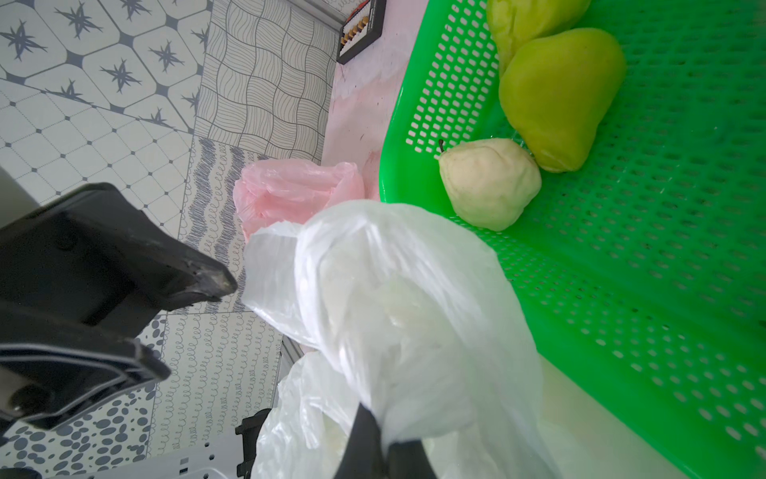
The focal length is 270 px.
Input: To get the green pear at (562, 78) out of the picture by the longest sideways route, do I slide it right or left?
Output: Left
Input: To centre the green pear in the next shot, should the wrist yaw right or left?
Output: Right
